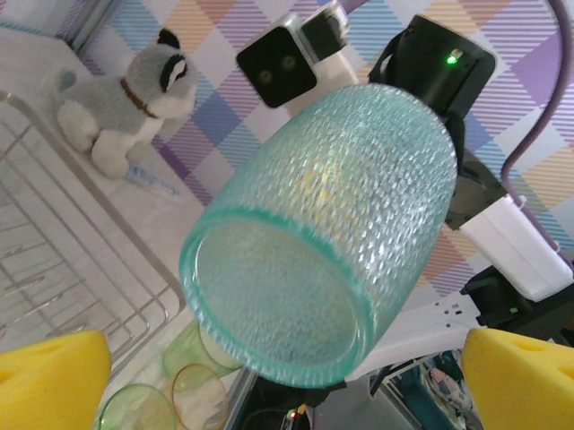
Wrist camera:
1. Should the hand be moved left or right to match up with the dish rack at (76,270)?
left
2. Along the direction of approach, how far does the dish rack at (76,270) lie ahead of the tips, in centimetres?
29.4
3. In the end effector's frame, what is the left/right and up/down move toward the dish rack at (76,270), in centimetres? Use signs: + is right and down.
-25.6, 18.0
